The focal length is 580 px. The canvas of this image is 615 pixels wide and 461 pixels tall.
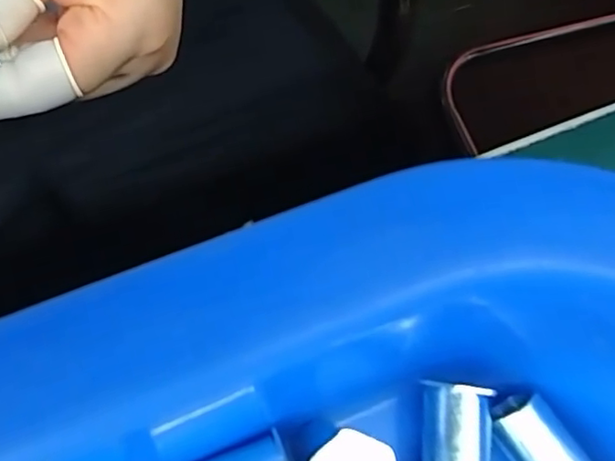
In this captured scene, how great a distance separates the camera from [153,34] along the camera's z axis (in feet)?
0.55

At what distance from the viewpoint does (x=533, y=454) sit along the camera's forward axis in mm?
90

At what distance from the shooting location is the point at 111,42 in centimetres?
16.0

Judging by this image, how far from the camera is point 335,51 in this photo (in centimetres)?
43.2

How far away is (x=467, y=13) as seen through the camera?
1.23 m

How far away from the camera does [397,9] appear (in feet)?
1.38

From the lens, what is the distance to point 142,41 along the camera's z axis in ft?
0.54

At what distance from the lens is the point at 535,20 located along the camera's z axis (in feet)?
3.75

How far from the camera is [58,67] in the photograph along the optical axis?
0.16 meters
